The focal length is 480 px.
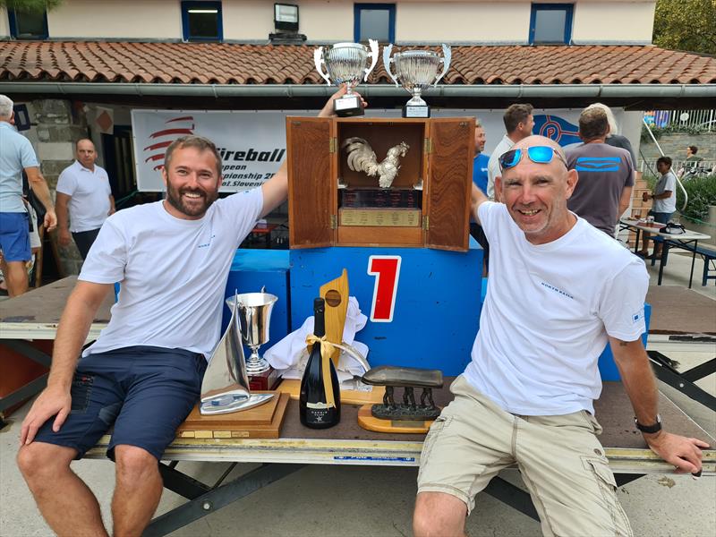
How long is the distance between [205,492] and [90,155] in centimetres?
455

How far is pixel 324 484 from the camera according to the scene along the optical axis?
9.35ft

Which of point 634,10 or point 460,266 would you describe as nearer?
point 460,266

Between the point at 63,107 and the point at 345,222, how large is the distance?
20.7 ft

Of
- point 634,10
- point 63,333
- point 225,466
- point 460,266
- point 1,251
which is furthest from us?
point 634,10

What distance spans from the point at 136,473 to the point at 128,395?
0.41 metres

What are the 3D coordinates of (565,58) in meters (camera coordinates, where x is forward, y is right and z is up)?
(7.94, 3.40, 3.45)

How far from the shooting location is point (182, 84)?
21.7ft

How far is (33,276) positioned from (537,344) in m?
6.49

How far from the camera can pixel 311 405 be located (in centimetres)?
207

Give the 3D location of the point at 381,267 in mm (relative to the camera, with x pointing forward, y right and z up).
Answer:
(2557, 125, 7)

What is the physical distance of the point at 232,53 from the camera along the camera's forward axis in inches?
328

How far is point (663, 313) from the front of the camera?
3344 mm

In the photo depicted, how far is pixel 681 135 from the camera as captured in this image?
1870 centimetres

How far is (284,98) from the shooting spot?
23.0 feet

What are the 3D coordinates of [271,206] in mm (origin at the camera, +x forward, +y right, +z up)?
(2627, -469, 338)

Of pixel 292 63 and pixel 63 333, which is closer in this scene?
pixel 63 333

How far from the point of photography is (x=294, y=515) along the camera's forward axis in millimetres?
2586

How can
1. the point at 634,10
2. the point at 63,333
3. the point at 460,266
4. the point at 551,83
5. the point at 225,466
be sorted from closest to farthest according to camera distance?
1. the point at 63,333
2. the point at 460,266
3. the point at 225,466
4. the point at 551,83
5. the point at 634,10

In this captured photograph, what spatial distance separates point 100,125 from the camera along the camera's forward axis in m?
7.79

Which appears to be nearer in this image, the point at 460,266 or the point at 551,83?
the point at 460,266

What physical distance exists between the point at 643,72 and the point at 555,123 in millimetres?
1412

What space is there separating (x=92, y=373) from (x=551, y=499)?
195 cm
